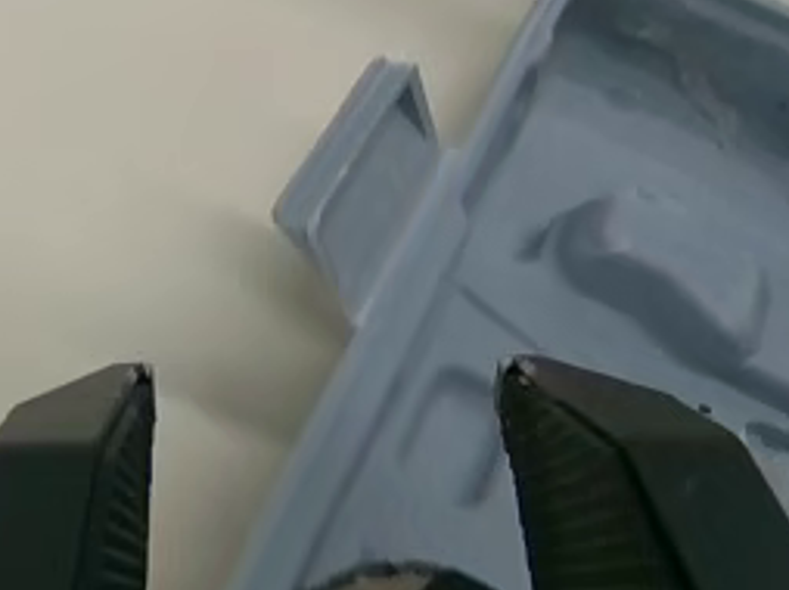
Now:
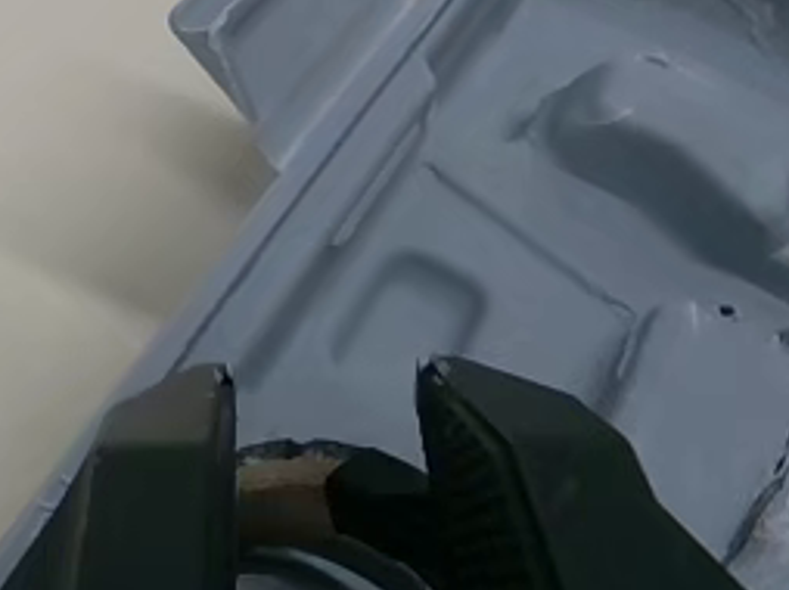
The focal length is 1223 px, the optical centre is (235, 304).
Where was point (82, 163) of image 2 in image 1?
[180, 293]
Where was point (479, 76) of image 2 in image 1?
[499, 198]
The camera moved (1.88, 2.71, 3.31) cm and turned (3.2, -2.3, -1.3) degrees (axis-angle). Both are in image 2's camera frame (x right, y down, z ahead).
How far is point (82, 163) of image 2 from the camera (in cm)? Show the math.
Same point in image 1: (180, 293)
Lens distortion: small
With the camera's turn undone = (180, 293) rotated by (-3.2, 2.3, 1.3) degrees = (229, 361)
Shift in y = 361 - 163 = 198 px
Pixels from centre = 361 - 304 = 57 px
Depth = (focal length · move down - pixels from centre · move ahead) / shift = (1223 · 2.71 - 57 · 3.31) / 198 = (3314.33 - 188.67) / 198 = 3125.66 / 198 = 15.8 cm
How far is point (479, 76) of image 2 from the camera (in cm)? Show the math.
Same point in image 1: (499, 198)
Lens distortion: small
With the camera's turn undone = (499, 198) rotated by (-3.2, 2.3, 1.3) degrees = (552, 272)
Shift in y = 272 - 76 = 196 px
Pixels from centre = 272 - 304 = -32 px
Depth = (focal length · move down - pixels from centre · move ahead) / shift = (1223 · 2.71 - (-32) · 3.31) / 196 = (3314.33 - (-105.92)) / 196 = 3420.25 / 196 = 17.5 cm
